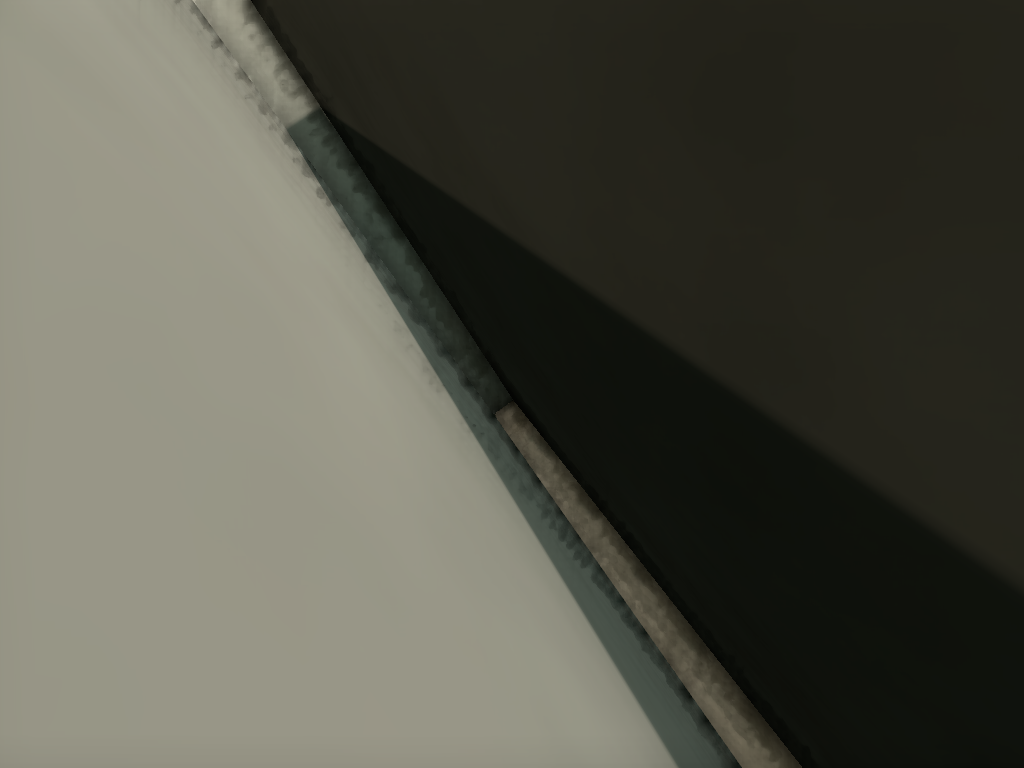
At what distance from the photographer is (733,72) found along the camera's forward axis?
102mm

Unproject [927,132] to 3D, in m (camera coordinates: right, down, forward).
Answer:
(0.068, -0.041, 0.078)

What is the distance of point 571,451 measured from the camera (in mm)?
1057

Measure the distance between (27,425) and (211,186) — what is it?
0.071 meters

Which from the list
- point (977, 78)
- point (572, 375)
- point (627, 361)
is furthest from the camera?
point (572, 375)

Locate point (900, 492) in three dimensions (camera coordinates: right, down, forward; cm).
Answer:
(11.6, 3.2, 14.1)

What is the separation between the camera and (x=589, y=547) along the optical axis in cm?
143.0

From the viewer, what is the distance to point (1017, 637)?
0.447 ft

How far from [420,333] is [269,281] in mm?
399

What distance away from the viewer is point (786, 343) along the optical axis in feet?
0.474

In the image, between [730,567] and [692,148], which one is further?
[730,567]

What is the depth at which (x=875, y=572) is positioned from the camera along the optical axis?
186 millimetres

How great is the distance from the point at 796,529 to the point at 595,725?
197 millimetres

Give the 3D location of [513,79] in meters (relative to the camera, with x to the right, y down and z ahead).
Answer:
(0.001, -0.124, 0.192)

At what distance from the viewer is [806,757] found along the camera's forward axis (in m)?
0.786

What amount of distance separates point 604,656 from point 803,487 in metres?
0.114

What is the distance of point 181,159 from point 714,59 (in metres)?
0.106

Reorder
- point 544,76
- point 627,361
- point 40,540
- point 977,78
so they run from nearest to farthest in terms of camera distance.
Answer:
point 40,540
point 977,78
point 544,76
point 627,361

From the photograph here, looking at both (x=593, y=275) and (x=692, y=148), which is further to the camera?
(x=593, y=275)

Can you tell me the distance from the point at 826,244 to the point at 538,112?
129 millimetres

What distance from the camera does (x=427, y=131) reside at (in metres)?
0.373

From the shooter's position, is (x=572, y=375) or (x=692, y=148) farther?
(x=572, y=375)

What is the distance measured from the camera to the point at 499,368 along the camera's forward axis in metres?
1.452
